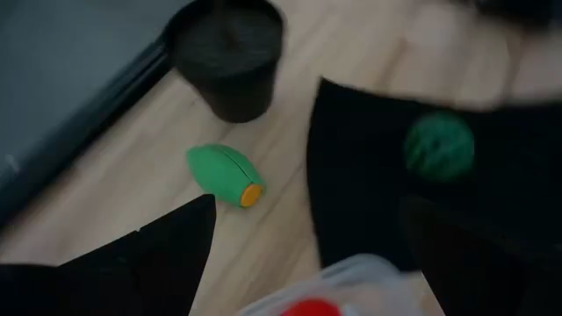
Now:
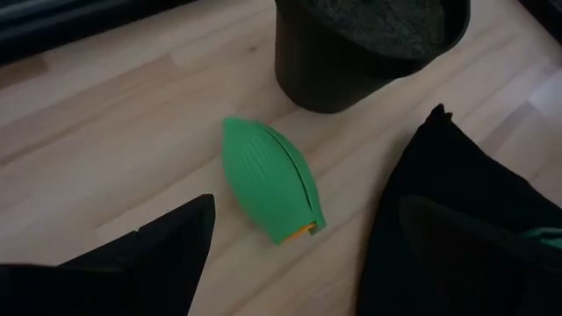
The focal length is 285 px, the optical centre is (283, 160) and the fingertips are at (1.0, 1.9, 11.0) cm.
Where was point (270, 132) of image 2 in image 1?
[215, 147]
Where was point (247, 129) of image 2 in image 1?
[201, 152]
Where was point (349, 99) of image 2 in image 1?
[263, 103]
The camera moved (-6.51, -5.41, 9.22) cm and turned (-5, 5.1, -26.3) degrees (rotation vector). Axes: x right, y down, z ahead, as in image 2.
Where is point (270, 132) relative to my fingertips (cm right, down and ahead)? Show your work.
Match in image 1: (215, 147)
Lens distortion: small
With the camera's turn undone = (215, 147) rotated by (5, -5.1, 26.3) degrees = (207, 86)
Shift in x = 207 − 270 = -63 px
Pixels from centre = 207 − 283 = -76 px
Depth = (focal length × move right − pixels from centre × move ahead) ÷ shift = (285 × (-6.51) − (-76) × 9.22) ÷ (-63) = (-1855.35 − (-700.72)) ÷ (-63) = -1154.63 ÷ (-63) = 18.3 cm
Right of the camera = (x − centre x) × depth ÷ focal length = (270 − 283) × 18.3 ÷ 285 = -0.8 cm
Down from the camera = (y − centre y) × depth ÷ focal length = (132 − 160) × 18.3 ÷ 285 = -1.8 cm
From the fingertips = (right, down, depth) − fingertips = (-0.8, -1.8, 18.3) − (1.0, 1.9, 11.0) = (-1.8, -3.7, 7.3) cm
Between the fingers? no
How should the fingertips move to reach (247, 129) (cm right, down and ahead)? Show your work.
Match in image 1: (201, 152)
Lens distortion: small
With the camera's turn undone = (201, 152) rotated by (5, -5.1, 26.3) degrees = (191, 84)
Shift in x = 191 − 247 = -56 px
Pixels from centre = 191 − 283 = -92 px
Depth = (focal length × move right − pixels from centre × move ahead) ÷ shift = (285 × (-6.51) − (-92) × 9.22) ÷ (-56) = (-1855.35 − (-848.24)) ÷ (-56) = -1007.11 ÷ (-56) = 18.0 cm
Right of the camera = (x − centre x) × depth ÷ focal length = (247 − 283) × 18.0 ÷ 285 = -2.3 cm
Down from the camera = (y − centre y) × depth ÷ focal length = (129 − 160) × 18.0 ÷ 285 = -2.0 cm
From the fingertips = (right, down, depth) − fingertips = (-2.3, -2.0, 18.0) − (1.0, 1.9, 11.0) = (-3.3, -3.9, 7.0) cm
Between the fingers? no
